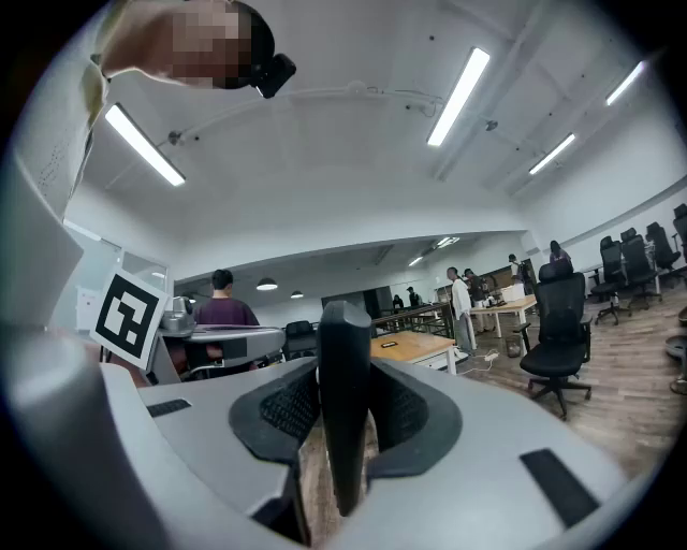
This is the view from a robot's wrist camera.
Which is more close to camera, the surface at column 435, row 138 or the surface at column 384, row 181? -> the surface at column 435, row 138
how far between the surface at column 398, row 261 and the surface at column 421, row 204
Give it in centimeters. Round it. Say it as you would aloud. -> four hundred sixty-one centimetres
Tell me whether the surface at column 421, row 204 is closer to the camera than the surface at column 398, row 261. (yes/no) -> yes
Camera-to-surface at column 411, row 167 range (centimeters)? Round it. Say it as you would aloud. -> two hundred ninety-two centimetres
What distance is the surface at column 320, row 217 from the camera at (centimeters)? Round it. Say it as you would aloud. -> two hundred sixty-seven centimetres
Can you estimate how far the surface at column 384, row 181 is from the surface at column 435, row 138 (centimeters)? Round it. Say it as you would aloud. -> one hundred fifty centimetres
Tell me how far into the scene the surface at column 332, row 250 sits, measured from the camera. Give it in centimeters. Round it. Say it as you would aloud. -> two hundred sixty-five centimetres
